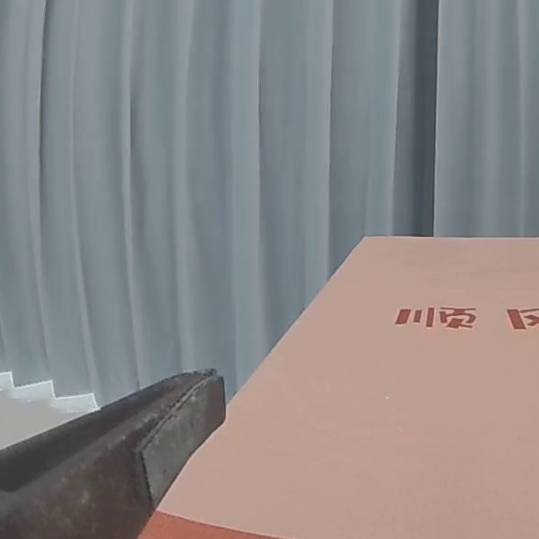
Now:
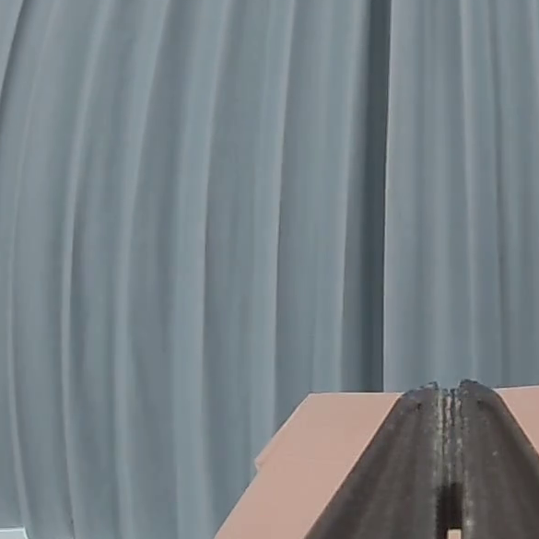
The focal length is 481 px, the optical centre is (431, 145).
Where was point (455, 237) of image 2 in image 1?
[506, 99]
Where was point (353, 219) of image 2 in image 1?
[404, 81]
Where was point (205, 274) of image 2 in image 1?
[260, 138]
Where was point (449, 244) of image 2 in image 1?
[500, 107]
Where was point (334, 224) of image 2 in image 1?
[386, 85]
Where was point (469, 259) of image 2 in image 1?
[520, 122]
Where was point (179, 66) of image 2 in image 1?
out of view
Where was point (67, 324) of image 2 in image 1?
[128, 195]
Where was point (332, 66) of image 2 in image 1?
out of view
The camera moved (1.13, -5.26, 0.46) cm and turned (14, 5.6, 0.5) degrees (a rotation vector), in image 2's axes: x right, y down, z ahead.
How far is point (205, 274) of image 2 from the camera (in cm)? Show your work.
Same point in image 1: (260, 138)
Lens distortion: too large to triangulate
Depth by eye ≈ 112.9 cm
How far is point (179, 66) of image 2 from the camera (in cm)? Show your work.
Same point in image 1: out of view, so can't triangulate
Depth by eye ≈ 125.0 cm
